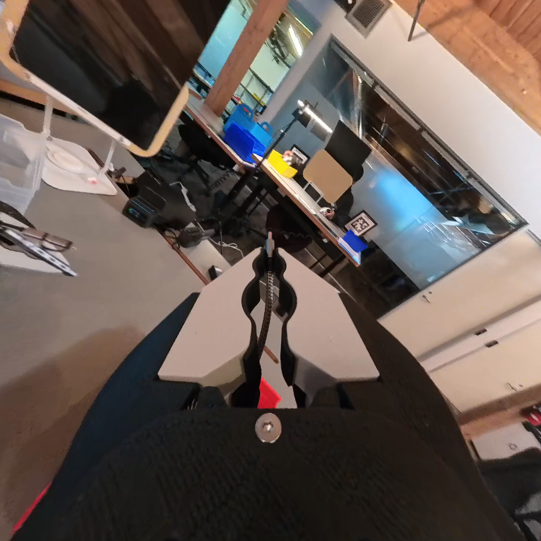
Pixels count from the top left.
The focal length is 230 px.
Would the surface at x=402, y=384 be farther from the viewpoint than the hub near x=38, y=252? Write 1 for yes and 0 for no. 0
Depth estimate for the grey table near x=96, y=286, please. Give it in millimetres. It's 462 millimetres away.
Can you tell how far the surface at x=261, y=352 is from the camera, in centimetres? It's 16.0 centimetres away.
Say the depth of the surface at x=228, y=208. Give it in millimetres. About 2269 millimetres.
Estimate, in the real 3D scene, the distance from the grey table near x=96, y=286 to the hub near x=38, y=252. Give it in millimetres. 153 millimetres
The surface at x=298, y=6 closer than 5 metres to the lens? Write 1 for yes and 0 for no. 1
